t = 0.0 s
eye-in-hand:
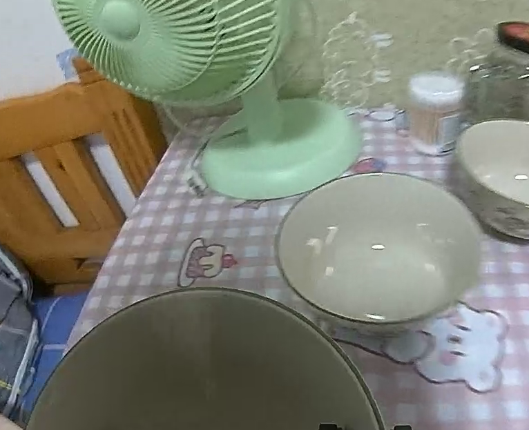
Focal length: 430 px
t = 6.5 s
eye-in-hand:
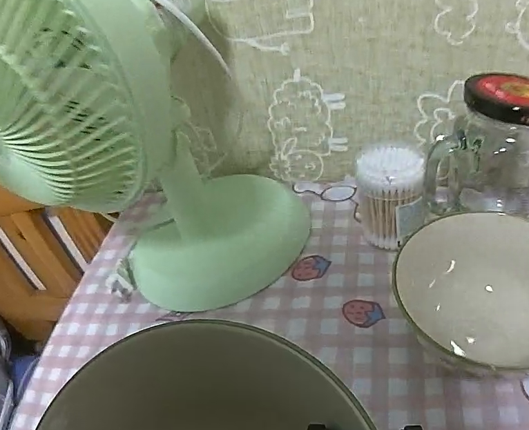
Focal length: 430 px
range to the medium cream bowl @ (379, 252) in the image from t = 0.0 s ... 11.6 inches.
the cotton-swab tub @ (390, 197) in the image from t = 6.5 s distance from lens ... 12.4 inches.
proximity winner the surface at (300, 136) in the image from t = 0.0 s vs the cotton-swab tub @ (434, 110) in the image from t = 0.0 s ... The cotton-swab tub @ (434, 110) in the image from t = 0.0 s.
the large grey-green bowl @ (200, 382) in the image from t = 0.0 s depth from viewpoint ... 5.6 inches.
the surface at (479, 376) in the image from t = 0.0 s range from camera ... 9.3 inches.
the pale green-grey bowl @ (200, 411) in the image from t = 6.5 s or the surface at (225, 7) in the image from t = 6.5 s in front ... The pale green-grey bowl @ (200, 411) in the image from t = 6.5 s.
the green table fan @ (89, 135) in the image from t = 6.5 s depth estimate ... 8.0 inches.
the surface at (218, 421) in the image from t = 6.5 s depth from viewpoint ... 5.3 inches.
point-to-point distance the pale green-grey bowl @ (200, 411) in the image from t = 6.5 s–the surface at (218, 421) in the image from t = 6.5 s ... 0.3 inches.
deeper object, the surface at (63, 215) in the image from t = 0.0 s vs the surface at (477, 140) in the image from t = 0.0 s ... The surface at (63, 215) in the image from t = 0.0 s.
